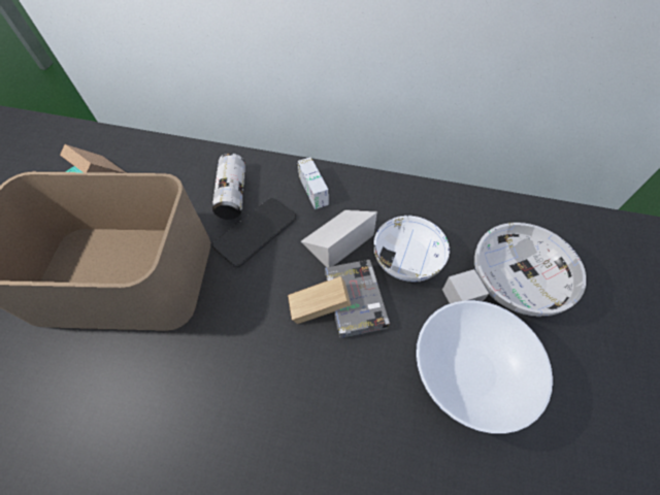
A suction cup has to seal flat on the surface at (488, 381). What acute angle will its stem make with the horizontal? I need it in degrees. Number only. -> 90
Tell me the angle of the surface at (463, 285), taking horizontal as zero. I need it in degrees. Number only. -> 0
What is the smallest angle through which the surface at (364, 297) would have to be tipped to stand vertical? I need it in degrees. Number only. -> 90
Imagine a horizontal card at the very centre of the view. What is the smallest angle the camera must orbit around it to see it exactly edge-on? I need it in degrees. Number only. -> 57
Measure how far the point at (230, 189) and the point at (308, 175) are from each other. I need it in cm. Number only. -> 15.0
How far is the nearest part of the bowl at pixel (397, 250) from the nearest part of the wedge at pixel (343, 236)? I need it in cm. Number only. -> 1.4
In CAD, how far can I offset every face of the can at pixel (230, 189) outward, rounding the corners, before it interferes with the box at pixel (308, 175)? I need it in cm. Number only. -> 11.0
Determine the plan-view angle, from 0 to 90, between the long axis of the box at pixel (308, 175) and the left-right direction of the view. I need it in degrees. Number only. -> 68
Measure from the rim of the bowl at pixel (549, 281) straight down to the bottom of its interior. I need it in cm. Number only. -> 4.5
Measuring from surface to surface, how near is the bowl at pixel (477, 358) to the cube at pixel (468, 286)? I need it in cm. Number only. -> 0.7
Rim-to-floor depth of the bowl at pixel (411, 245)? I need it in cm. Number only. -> 3.4
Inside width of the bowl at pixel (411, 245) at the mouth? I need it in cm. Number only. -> 12.1
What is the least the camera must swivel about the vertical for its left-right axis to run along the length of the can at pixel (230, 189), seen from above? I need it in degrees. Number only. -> 86
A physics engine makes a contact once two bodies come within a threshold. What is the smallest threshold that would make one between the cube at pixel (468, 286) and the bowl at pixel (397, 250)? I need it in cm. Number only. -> 1.9
